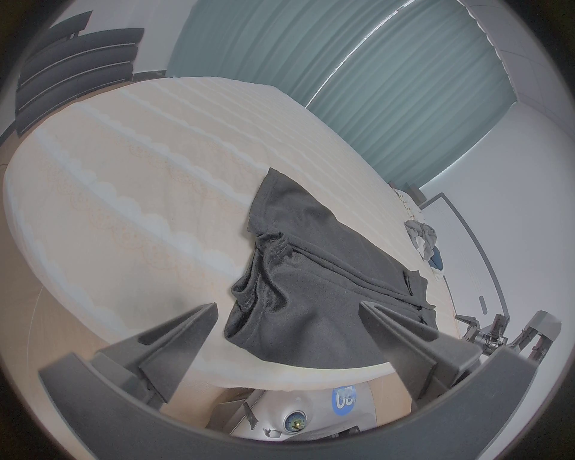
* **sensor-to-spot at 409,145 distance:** 127 cm
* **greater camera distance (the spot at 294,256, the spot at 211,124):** the spot at 211,124
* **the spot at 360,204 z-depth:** 40 cm
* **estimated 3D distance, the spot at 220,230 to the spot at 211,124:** 20 cm
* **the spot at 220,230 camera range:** 13 cm
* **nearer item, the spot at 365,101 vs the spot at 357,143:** the spot at 365,101
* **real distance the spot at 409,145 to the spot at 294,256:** 199 cm
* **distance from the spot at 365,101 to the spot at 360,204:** 142 cm
